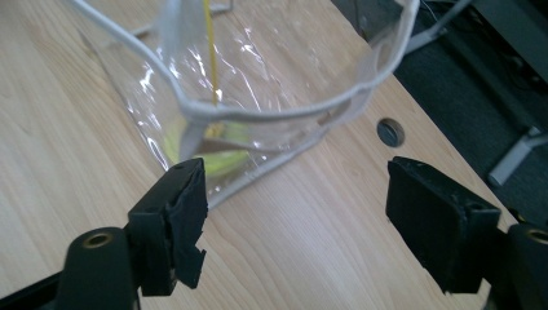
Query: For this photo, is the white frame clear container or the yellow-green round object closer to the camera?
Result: the yellow-green round object
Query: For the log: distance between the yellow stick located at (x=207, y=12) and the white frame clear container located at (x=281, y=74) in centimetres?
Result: about 13.6 cm
